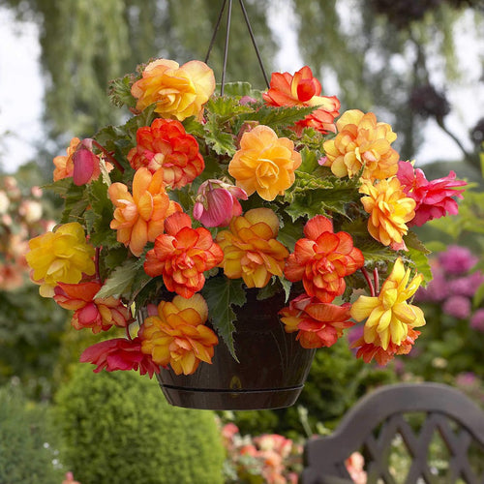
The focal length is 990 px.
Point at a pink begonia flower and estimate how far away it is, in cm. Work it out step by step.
Pixel: (119, 356)
Edges: (82, 352), (159, 367)
Span in pixels = sqrt((159 - 82)^2 + (367 - 352)^2) = 78 px
True span: about 11.0 cm
Depth = focal length * true span / span in pixels = 990 * 11.0 / 78 = 139.6 cm
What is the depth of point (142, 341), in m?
1.395
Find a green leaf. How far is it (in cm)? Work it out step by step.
Pixel: (223, 306)
Edges: (222, 276), (235, 359)
Span in pixels = sqrt((235 - 222)^2 + (359 - 276)^2) = 84 px
True span: about 11.9 cm
Depth = focal length * true span / span in pixels = 990 * 11.9 / 84 = 140.2 cm
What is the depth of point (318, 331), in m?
1.369
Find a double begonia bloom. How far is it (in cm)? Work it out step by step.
Pixel: (390, 309)
Edges: (373, 344), (409, 269)
Span in pixels = sqrt((409 - 373)^2 + (344 - 269)^2) = 83 px
True span: about 11.4 cm
Depth = focal length * true span / span in pixels = 990 * 11.4 / 83 = 136.0 cm
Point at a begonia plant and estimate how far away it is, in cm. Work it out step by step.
Pixel: (236, 222)
Edges: (31, 241), (453, 210)
Span in pixels = sqrt((453 - 31)^2 + (241 - 210)^2) = 423 px
True span: about 59.7 cm
Depth = focal length * true span / span in pixels = 990 * 59.7 / 423 = 139.7 cm
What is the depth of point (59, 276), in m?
1.414
